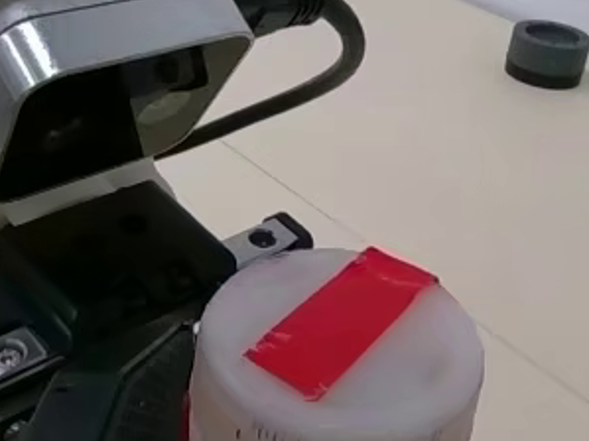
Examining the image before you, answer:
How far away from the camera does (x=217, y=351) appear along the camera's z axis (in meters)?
0.105

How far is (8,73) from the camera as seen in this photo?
10.2 cm

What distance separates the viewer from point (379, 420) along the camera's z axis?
96 mm

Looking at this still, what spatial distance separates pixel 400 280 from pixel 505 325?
259 millimetres

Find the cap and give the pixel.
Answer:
(337, 371)

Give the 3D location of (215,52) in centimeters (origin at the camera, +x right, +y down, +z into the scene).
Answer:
(-1.2, -2.6, 12.2)

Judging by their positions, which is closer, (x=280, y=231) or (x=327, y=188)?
(x=280, y=231)

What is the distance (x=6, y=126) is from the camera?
10.7 cm

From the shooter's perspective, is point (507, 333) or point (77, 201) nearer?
point (77, 201)

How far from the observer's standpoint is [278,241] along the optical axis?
170 millimetres

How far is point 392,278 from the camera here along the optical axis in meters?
0.117

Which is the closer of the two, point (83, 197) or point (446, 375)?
point (446, 375)

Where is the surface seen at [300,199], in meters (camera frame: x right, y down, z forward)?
(0.004, -0.011, 0.445)

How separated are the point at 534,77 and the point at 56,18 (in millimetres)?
562

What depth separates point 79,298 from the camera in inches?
5.53

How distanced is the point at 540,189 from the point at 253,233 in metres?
0.338

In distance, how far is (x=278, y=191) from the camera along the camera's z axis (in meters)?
0.450

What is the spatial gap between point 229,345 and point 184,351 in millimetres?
13
